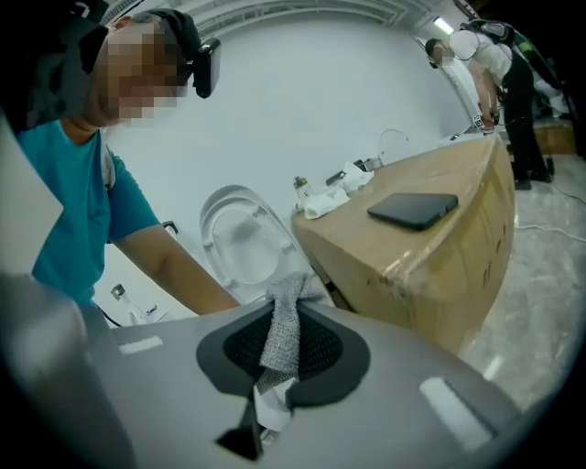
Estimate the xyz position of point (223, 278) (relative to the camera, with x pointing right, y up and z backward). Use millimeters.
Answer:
(-278, -194, -522)

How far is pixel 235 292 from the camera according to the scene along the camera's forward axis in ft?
1.747

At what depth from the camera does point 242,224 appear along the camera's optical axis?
0.594 metres

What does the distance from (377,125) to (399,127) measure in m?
0.250

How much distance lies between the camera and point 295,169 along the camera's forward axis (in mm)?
831

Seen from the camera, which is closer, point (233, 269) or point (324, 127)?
point (233, 269)

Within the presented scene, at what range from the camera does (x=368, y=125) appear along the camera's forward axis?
2.670 feet

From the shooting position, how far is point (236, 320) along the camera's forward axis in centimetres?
7.0

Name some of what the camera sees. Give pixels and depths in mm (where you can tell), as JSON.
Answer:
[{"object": "cloth", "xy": [284, 330], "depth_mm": 81}, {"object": "dark phone", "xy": [413, 208]}]

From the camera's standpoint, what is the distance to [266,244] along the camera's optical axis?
586 mm

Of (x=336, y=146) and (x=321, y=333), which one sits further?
(x=336, y=146)

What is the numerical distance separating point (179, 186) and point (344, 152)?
45.62 inches

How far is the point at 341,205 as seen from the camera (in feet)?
1.470

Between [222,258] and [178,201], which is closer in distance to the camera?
[222,258]

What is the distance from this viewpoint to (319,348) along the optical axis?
0.224 ft

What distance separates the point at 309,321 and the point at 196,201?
3.295ft

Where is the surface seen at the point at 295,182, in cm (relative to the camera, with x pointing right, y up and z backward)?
(1.6, 19.8, -54.8)

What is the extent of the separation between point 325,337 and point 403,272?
3.20 inches
